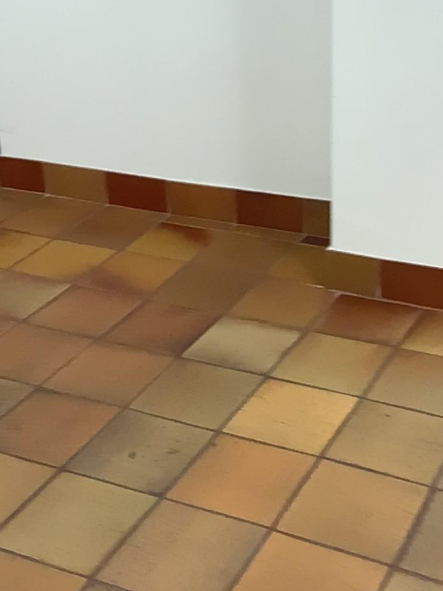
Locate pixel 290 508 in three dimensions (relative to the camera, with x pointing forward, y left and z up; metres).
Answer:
(2.03, -0.14, -0.43)

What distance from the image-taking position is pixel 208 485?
2.11 meters

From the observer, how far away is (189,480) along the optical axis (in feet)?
6.98

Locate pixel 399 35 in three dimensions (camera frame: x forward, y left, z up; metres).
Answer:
(2.48, -0.44, 0.64)

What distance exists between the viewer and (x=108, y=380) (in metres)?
2.50

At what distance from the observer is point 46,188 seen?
3627mm

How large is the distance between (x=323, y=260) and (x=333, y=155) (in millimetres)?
389

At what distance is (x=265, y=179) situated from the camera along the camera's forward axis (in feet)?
10.7

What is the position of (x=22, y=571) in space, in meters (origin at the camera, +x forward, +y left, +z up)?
(1.91, 0.37, -0.51)

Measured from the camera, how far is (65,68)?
11.2 ft

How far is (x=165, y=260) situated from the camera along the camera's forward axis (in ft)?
10.2

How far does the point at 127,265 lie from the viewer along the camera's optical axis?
3080 mm

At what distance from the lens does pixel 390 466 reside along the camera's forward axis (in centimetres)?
214
